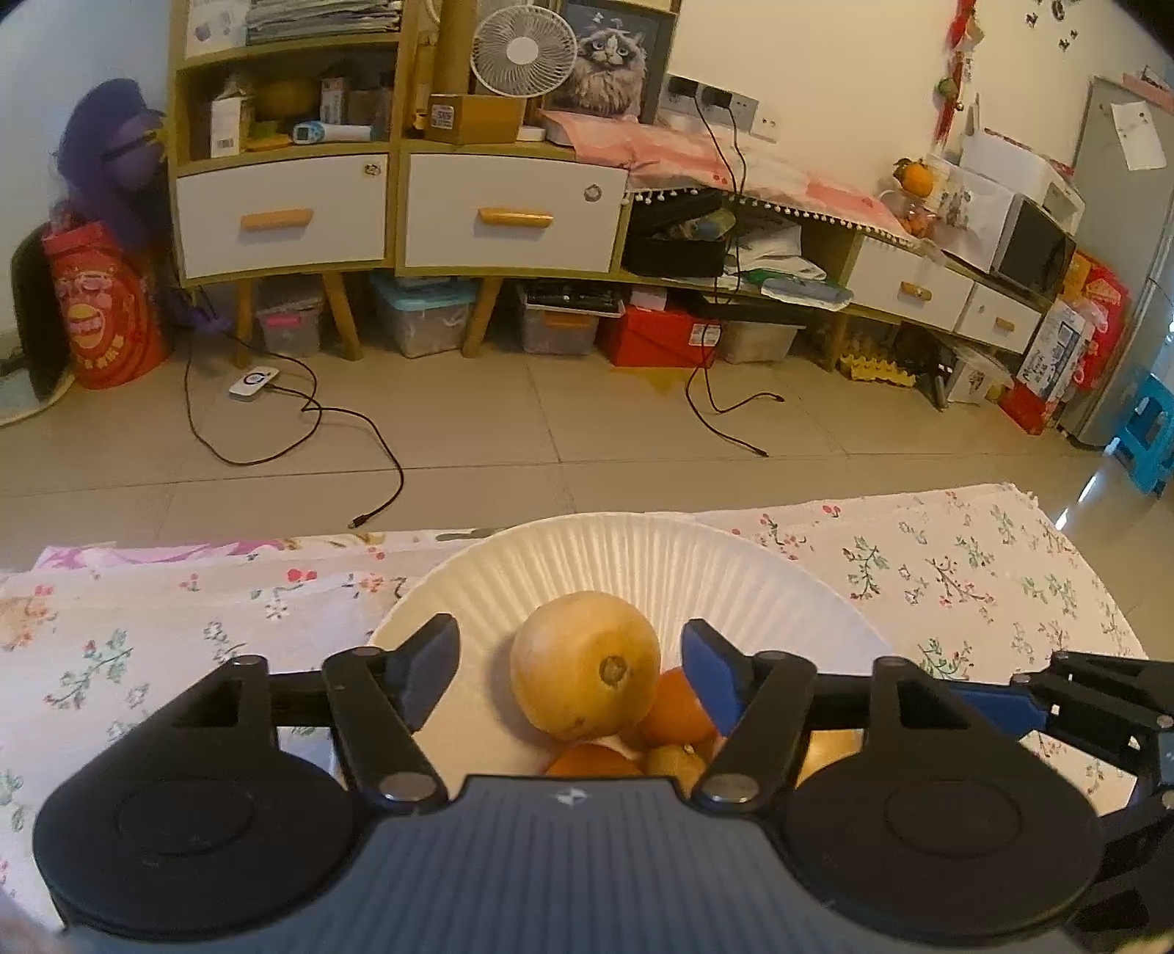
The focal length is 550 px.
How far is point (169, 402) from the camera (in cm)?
77.9
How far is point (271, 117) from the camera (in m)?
0.650
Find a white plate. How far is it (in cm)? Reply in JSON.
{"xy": [674, 568], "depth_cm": 22.1}
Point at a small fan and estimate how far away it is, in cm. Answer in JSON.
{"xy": [523, 48], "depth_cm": 68.8}
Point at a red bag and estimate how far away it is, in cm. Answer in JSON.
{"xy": [124, 346], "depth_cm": 76.0}
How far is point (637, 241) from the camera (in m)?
0.878
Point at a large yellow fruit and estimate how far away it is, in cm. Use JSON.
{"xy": [585, 657], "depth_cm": 16.0}
